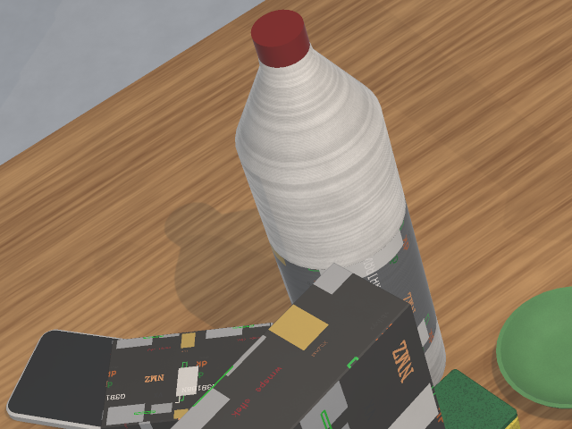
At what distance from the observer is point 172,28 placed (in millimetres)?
2752

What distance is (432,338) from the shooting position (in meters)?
1.12

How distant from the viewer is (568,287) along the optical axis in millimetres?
1152

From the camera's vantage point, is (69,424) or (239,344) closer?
(239,344)

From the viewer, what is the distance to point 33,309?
1.28 meters

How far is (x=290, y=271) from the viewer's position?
1.05 meters

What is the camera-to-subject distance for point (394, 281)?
105.7 centimetres

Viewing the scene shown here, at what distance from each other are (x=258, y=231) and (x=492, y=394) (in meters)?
0.25

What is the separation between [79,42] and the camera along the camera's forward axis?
109.50 inches

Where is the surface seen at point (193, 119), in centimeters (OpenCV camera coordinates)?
(-7.4, -7.6, 137.9)

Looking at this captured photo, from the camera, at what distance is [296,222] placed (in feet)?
3.30

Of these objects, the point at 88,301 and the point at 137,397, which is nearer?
the point at 137,397

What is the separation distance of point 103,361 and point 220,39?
33.9 centimetres

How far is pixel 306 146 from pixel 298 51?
0.06 meters

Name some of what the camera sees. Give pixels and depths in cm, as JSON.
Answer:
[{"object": "bottle", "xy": [328, 176], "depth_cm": 97.5}]

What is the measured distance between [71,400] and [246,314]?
138 millimetres

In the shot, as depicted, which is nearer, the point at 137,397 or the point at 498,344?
the point at 137,397

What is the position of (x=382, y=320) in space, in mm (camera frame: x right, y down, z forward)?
(47, 52, 843)
